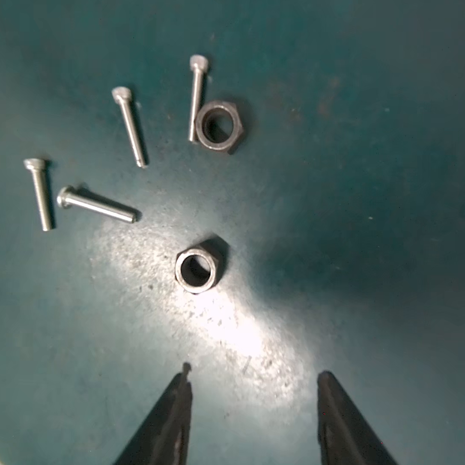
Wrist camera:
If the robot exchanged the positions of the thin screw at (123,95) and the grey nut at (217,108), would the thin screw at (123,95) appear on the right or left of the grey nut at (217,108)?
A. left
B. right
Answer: B
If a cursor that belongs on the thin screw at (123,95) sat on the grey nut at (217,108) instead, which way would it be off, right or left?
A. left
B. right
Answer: B
